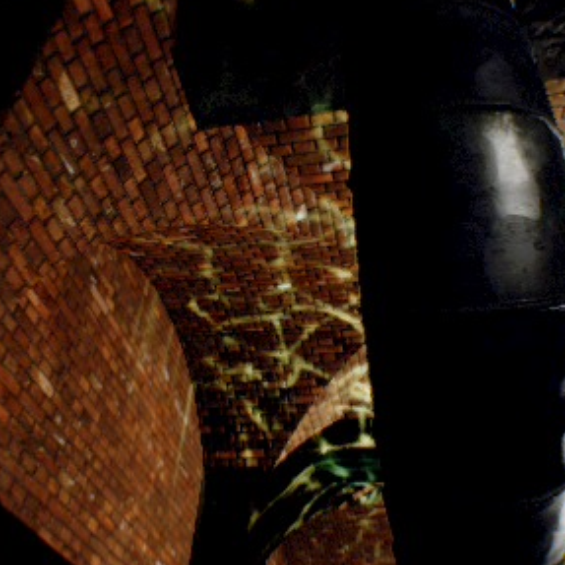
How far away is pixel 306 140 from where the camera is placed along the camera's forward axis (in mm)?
4208

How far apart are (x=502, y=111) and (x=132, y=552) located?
4483 millimetres

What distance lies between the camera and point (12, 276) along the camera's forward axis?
316 centimetres

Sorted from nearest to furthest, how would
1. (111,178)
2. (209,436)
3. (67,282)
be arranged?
(111,178)
(67,282)
(209,436)

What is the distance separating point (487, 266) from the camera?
1579mm

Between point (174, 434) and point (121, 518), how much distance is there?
4.21 ft

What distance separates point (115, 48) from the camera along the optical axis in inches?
130

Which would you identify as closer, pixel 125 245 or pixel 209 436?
pixel 125 245

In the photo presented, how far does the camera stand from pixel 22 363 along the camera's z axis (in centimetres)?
369

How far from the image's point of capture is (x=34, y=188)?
321cm

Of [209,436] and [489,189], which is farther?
[209,436]

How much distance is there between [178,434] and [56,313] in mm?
2407

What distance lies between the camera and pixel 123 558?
4755mm

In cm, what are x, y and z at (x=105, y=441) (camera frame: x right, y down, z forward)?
(-131, 117, 462)

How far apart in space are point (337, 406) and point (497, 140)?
5360mm

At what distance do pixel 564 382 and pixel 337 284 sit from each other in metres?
4.01

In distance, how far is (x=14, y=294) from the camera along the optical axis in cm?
319

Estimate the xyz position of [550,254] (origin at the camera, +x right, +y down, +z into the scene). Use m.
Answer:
(0.67, -0.07, 1.61)

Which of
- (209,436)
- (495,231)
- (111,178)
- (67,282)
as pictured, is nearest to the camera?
(495,231)

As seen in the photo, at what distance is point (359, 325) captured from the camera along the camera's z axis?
19.7ft

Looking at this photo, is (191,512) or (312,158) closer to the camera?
(312,158)

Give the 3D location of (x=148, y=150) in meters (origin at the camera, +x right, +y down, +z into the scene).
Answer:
(-0.81, -0.80, 3.76)

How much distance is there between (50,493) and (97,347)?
111cm
